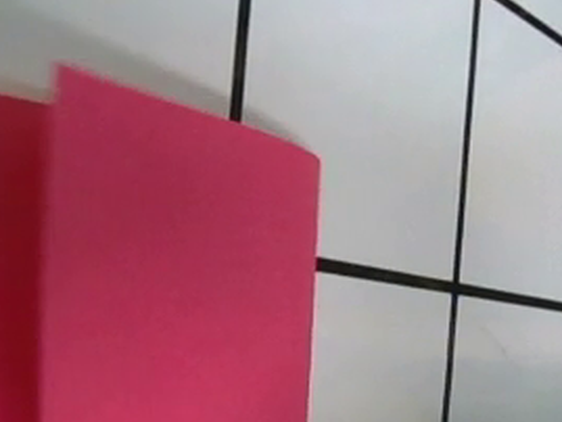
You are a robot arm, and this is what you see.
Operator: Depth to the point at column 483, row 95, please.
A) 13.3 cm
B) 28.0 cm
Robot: B
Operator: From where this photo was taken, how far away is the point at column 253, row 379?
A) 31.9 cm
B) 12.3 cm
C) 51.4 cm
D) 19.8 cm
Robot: D
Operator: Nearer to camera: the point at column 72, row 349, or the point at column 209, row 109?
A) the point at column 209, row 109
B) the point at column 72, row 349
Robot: B
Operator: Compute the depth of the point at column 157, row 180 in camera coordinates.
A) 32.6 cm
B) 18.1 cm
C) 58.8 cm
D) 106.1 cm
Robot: B
